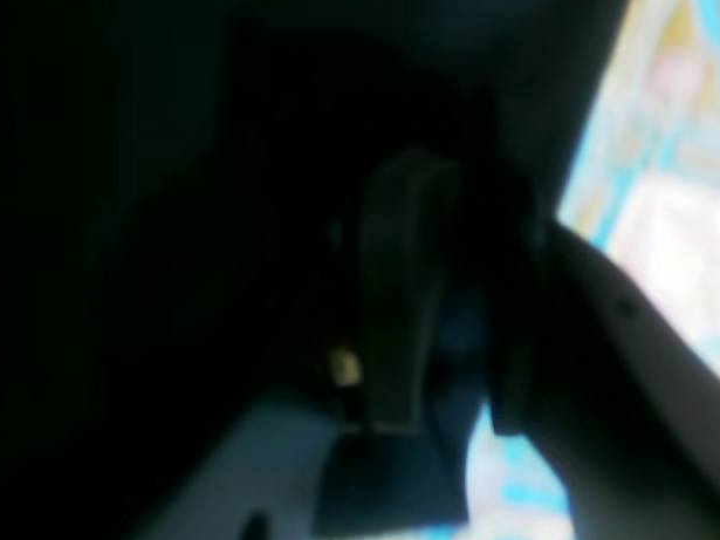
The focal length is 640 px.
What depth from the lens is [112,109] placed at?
12.0cm

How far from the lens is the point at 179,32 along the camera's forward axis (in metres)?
0.114

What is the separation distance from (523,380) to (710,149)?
0.066 metres

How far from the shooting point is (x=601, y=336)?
0.071 meters

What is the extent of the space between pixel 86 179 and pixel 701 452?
0.112 meters

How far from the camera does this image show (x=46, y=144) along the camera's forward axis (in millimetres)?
124

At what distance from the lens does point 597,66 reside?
11.1cm

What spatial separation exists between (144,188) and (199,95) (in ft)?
0.068

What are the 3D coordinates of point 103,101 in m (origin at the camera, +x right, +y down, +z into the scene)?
(-0.045, -0.030, 0.120)

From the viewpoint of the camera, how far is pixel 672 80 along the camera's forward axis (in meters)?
0.116

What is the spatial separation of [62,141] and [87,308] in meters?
0.033

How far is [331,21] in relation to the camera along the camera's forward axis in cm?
11.1

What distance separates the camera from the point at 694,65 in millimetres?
114

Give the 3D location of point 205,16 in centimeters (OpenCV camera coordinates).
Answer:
(-2.6, -4.4, 11.3)

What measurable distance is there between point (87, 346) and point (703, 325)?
12.9 centimetres

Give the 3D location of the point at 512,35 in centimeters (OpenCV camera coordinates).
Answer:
(2.7, -4.1, 10.8)

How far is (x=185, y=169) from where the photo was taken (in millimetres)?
123
